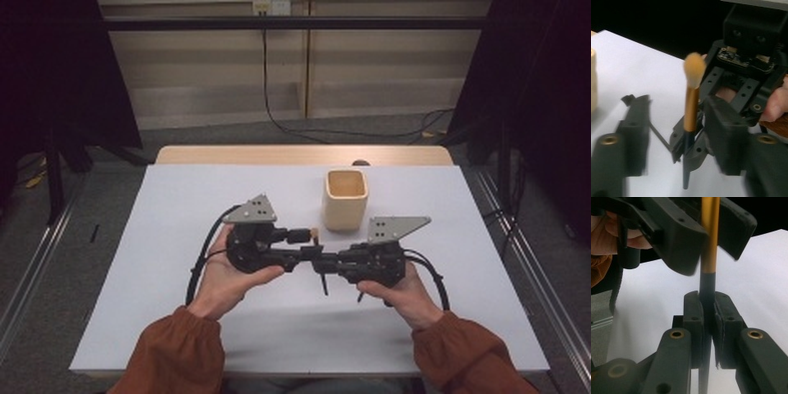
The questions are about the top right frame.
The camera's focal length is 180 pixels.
Query: Estimate depth: the makeup brush @ [690, 108]. Answer in a sentence.
Result: Looking through the camera, the makeup brush @ [690, 108] is about 98 mm away.
Query: How far is it from the makeup brush @ [690, 108] over to the spot at [630, 152]? Answer in a sentence.
Result: The distance from the makeup brush @ [690, 108] to the spot at [630, 152] is 39 mm.
Query: Depth estimate for the spot at [769, 107], please. Answer in a sentence.
Result: The spot at [769, 107] is at a depth of 167 mm.
Query: I need to know which of the spot at [762, 108] and the spot at [614, 167] is farther from the camera. Answer in a sentence.
Result: Between the spot at [762, 108] and the spot at [614, 167], the greater distance from the camera belongs to the spot at [762, 108].
